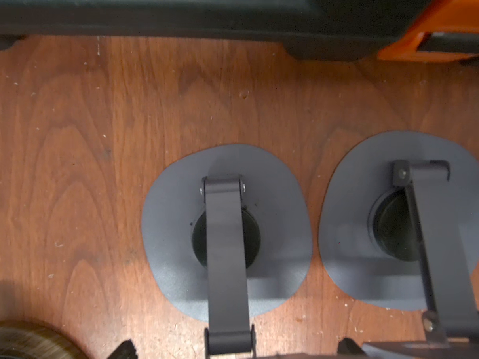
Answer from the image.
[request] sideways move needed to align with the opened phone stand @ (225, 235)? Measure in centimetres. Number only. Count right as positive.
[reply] -0.6
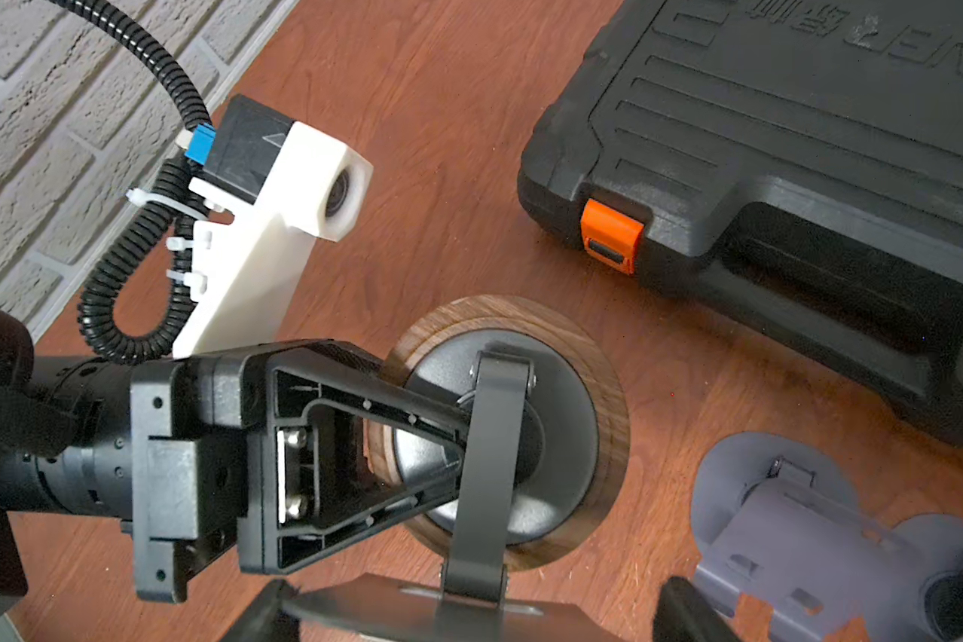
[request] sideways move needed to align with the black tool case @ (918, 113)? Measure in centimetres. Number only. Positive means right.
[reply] 22.2
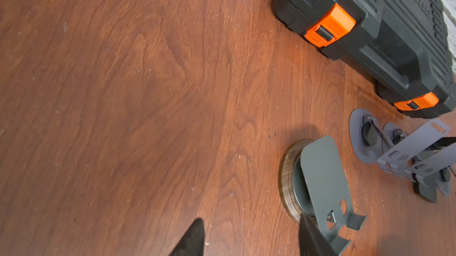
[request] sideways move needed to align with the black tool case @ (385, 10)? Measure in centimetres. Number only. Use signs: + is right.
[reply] 18.2
